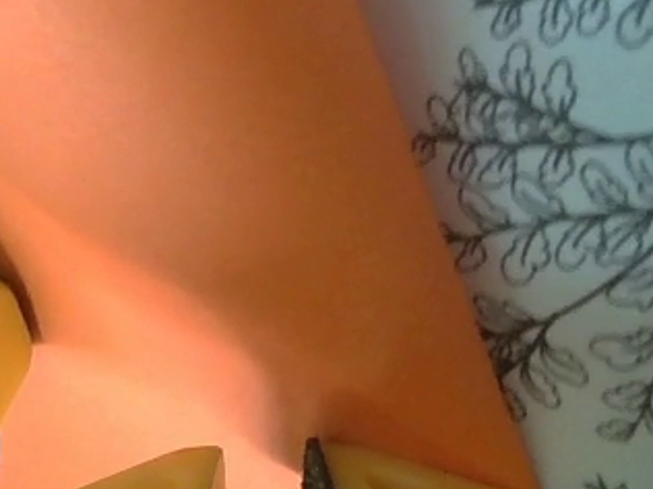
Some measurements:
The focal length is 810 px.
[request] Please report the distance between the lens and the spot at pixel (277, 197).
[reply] 7.6 centimetres
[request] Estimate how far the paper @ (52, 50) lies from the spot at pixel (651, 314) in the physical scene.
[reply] 6.2 centimetres
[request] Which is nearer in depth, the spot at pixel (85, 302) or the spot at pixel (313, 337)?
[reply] The spot at pixel (313, 337)
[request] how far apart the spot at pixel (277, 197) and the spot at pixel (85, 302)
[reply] 4.4 centimetres
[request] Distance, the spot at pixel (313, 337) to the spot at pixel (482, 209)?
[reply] 2.4 centimetres
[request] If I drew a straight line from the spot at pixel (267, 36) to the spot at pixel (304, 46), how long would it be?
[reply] 0.3 centimetres
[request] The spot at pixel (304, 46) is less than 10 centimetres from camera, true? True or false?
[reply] True
